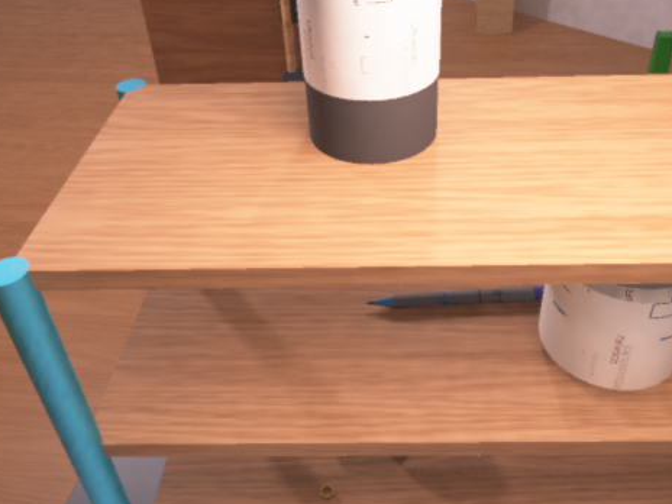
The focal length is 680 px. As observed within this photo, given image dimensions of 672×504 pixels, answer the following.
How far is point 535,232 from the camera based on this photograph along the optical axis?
0.322 meters

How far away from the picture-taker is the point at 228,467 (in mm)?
544

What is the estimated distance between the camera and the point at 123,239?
0.338 metres

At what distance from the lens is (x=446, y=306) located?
47.3cm

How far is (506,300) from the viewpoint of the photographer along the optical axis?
467 mm

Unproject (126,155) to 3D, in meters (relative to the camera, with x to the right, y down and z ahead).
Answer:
(-0.120, -0.056, 0.398)

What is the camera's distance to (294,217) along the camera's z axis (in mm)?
342

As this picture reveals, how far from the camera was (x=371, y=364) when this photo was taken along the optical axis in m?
0.439

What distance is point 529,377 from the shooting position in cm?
42.3

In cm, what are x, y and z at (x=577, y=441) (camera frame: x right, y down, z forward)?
(13.5, 10.5, 38.7)

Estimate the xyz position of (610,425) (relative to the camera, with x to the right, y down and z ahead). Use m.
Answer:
(0.157, 0.099, 0.393)

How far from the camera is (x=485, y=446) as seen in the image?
394 mm
